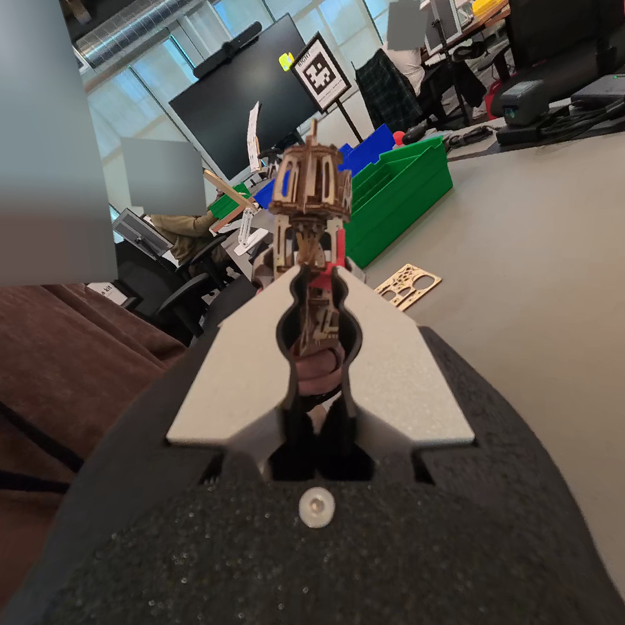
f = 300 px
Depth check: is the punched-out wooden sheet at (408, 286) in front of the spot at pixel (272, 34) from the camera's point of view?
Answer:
yes
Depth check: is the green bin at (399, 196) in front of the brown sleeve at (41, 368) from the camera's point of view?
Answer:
no
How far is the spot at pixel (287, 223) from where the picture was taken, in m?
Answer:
It's roughly 0.171 metres from the lens.
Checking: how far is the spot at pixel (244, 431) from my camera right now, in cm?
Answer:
Around 6.7 centimetres.
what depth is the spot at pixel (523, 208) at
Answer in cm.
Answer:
Around 42.5 centimetres.
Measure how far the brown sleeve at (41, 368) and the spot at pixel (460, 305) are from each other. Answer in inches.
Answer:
~16.2 inches
